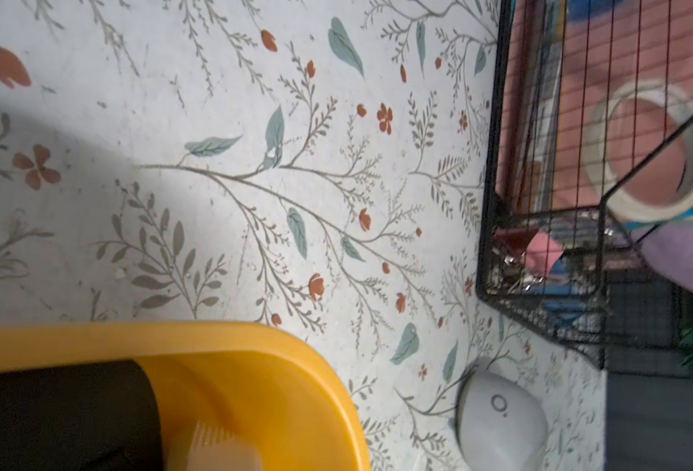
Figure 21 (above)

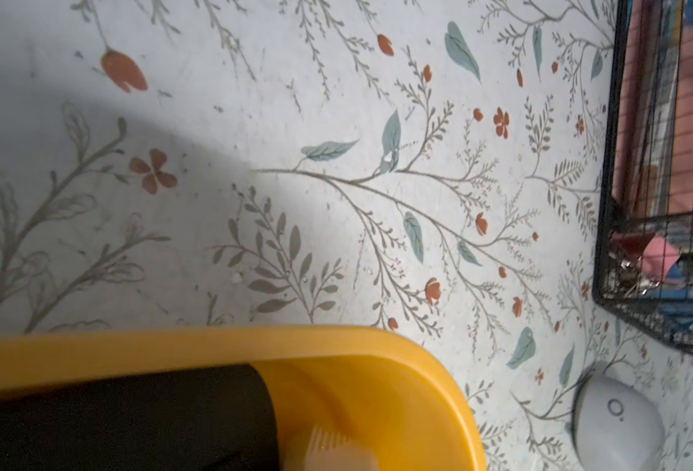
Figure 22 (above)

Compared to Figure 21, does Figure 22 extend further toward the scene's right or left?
left
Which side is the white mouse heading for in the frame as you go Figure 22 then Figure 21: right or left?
left
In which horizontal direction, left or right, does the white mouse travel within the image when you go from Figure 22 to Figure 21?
left
